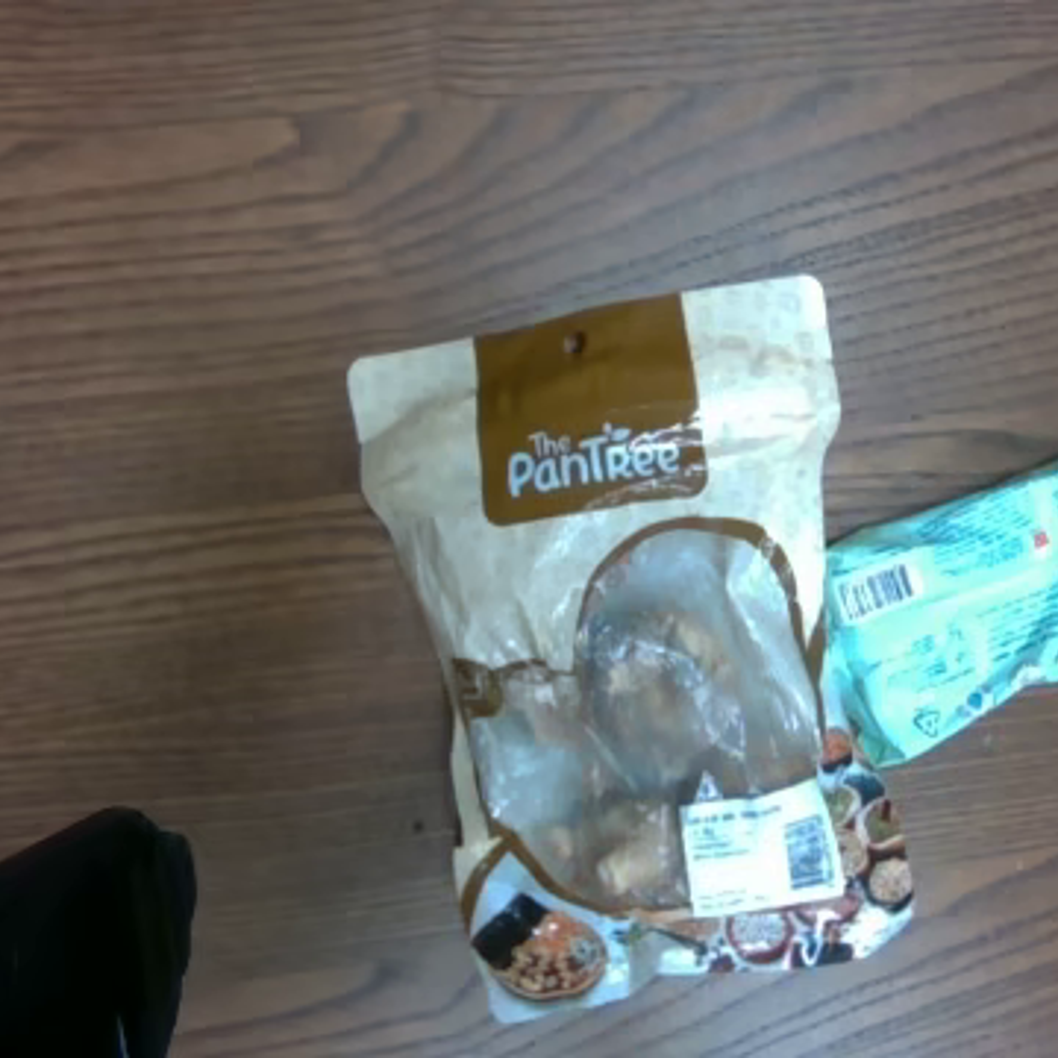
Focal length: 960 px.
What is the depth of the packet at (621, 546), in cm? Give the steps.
Physical size ≈ 21.4 cm
Endpoints: (579, 315), (700, 971)
Apparent size = sqrt((700 - 579)^2 + (971 - 315)^2) = 667 px
Distance = focal length * physical size / apparent size = 960 * 21.4 / 667 = 30.8 cm
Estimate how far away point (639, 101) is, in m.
0.319
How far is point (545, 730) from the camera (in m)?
0.304
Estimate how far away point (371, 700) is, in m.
0.323
